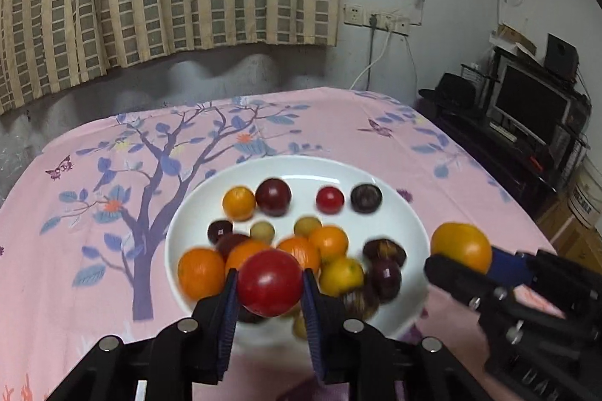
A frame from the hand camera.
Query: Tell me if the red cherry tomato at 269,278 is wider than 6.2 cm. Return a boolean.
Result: False
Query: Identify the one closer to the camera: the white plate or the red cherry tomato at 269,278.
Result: red cherry tomato
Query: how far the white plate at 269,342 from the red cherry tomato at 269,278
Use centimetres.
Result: 11.1
